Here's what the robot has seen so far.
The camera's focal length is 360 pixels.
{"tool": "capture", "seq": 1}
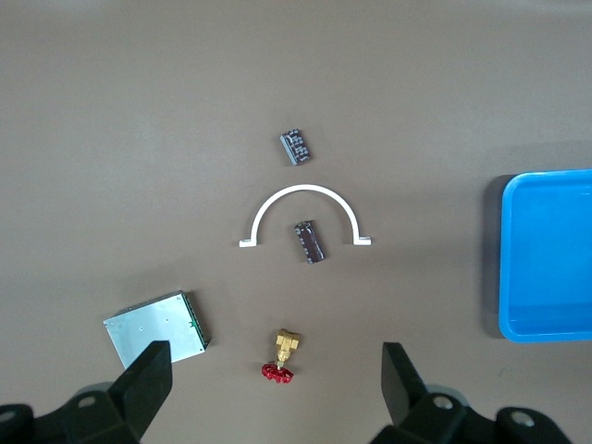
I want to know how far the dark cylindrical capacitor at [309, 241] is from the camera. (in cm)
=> 53.5 centimeters
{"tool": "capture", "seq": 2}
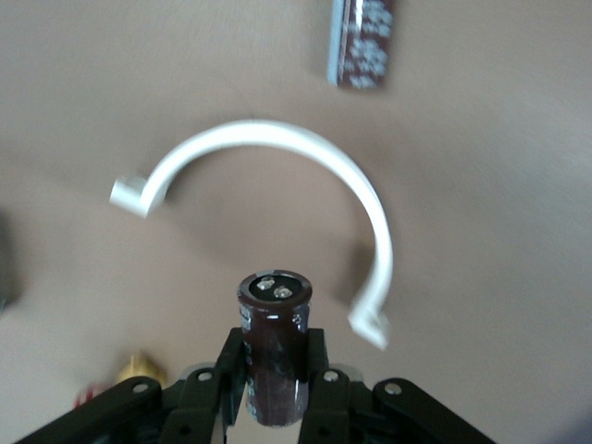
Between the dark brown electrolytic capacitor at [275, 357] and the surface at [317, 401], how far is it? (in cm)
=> 4.1 centimeters
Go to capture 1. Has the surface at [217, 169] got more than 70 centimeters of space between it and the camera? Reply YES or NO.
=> NO
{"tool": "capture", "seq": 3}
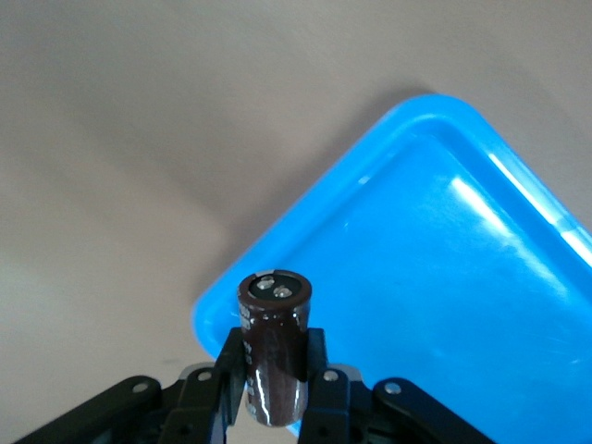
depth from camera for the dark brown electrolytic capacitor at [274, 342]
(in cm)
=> 13.7 centimeters
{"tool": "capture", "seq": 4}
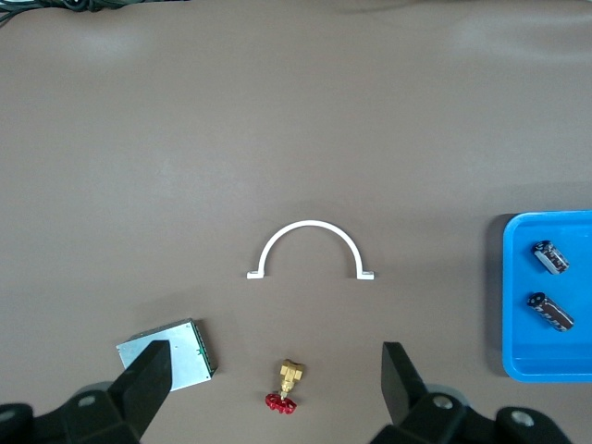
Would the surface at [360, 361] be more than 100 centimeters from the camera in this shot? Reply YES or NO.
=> NO
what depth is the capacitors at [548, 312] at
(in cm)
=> 53.7 centimeters
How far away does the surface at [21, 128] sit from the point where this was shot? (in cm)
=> 58.7 centimeters
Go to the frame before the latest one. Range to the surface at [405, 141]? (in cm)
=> 24.0 centimeters
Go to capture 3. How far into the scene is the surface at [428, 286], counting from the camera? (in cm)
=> 27.0 centimeters
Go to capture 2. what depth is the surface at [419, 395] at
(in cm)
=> 10.6 centimeters
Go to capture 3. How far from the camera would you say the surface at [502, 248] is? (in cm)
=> 25.2 centimeters
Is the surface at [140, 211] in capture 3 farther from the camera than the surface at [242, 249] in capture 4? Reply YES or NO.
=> NO
